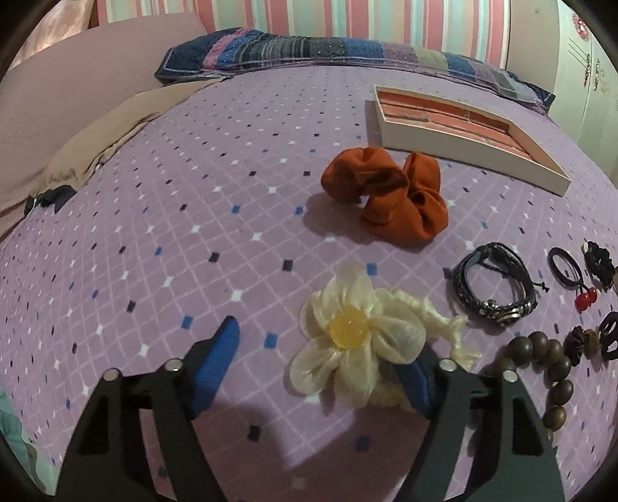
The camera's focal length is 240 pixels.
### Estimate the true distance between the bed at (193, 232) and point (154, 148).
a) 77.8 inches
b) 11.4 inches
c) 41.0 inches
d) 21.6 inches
b

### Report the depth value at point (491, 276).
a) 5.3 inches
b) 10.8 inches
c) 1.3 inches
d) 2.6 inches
a

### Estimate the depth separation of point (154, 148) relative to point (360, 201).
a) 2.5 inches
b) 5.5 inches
b

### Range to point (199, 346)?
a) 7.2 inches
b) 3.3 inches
b

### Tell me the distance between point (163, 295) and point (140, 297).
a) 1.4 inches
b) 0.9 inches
b

